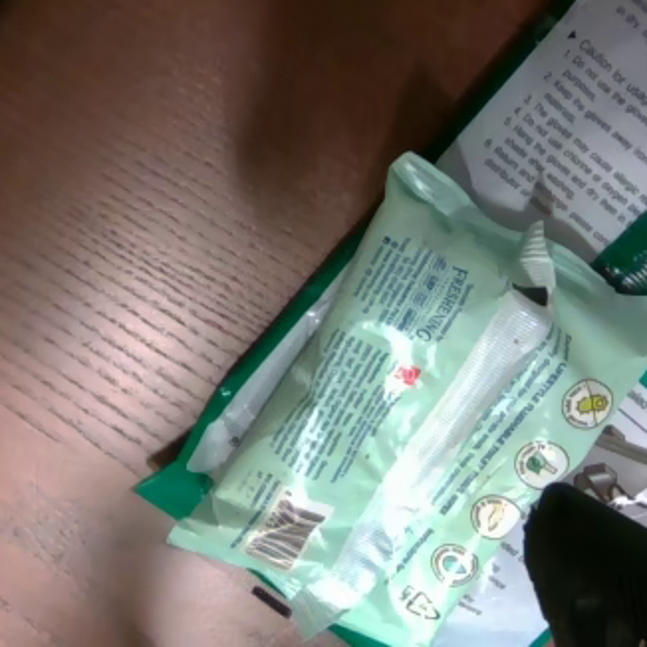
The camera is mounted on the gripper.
How far forward until the jaws are level with the barcode at (x=278, y=544)?
Answer: about 6.0 centimeters
How far forward until the jaws are level with the packet at (x=469, y=366)?
Answer: about 6.5 centimeters
In the wrist camera image, what side-to-side and up-down translation aligns the tool tip with the barcode at (x=278, y=544)?
Answer: right by 1.4 centimeters, down by 7.2 centimeters
Which direction, left or right, aligns the end effector with the packet at (x=469, y=366)?
Answer: right
